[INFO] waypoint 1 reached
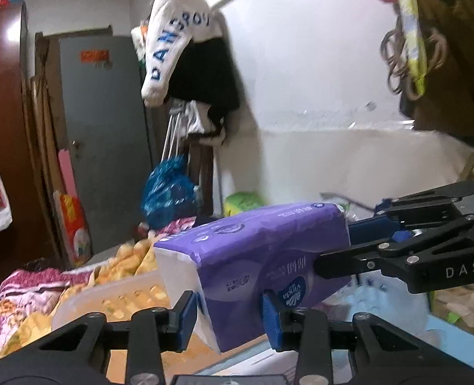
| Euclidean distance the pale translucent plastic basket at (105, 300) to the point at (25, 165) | 2.04 m |
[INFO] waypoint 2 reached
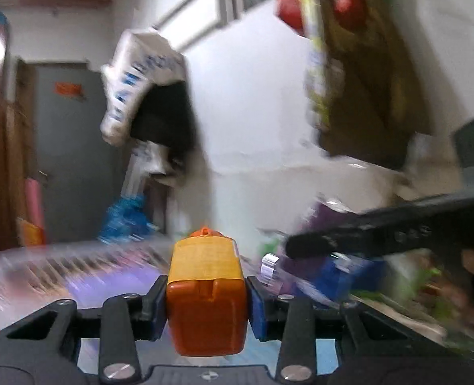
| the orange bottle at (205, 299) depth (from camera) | 0.12 m |
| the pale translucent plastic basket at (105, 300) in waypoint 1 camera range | 0.22 m |
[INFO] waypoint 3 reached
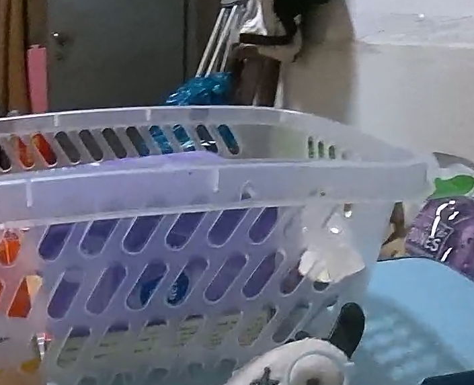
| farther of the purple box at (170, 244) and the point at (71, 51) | the point at (71, 51) |
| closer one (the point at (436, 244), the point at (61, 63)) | the point at (436, 244) |
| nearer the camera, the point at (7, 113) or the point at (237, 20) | the point at (237, 20) |
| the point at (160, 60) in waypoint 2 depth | 1.42 m |
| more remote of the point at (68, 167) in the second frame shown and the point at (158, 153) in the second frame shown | the point at (68, 167) in the second frame shown |
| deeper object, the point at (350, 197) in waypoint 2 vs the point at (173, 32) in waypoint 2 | the point at (173, 32) in waypoint 2 |
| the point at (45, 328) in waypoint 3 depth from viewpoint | 0.19 m |
